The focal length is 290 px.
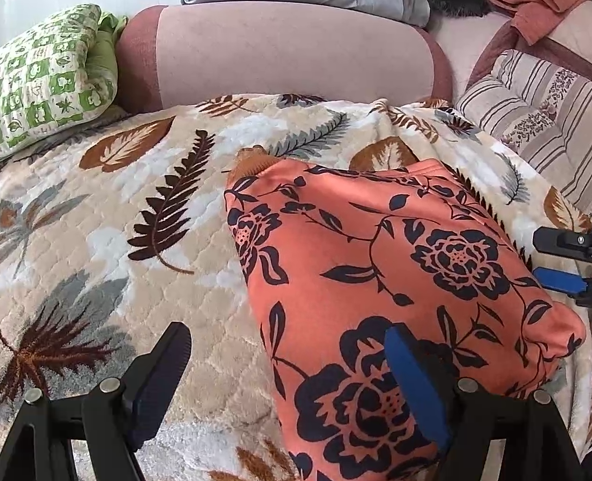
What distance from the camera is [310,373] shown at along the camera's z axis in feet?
0.394

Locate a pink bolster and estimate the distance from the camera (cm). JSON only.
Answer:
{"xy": [281, 56], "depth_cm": 47.9}

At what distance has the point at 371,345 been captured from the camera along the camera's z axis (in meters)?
0.126

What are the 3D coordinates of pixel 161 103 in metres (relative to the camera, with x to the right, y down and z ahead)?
(-0.250, -0.260, 0.459)

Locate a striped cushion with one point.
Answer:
[570,131]

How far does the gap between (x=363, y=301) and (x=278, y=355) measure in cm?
5.1

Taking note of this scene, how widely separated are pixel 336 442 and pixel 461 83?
33.88 inches

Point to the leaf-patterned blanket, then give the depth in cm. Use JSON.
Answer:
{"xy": [64, 217], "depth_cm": 23.8}

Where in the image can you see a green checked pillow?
[12, 103]

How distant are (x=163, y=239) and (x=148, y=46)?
0.431m

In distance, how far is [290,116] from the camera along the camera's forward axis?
430 millimetres

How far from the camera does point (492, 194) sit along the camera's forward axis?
0.329 metres

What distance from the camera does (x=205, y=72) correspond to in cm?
45.2

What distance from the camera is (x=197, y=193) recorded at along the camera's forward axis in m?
0.284

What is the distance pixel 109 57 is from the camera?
0.374m

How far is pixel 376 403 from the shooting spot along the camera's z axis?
10.8 centimetres

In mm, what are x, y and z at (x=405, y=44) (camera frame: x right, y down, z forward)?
(267, -471, 540)

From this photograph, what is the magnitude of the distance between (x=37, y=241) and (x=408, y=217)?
35.5 cm

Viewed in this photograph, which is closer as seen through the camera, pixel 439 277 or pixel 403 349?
pixel 403 349

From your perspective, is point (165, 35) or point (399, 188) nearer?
point (399, 188)
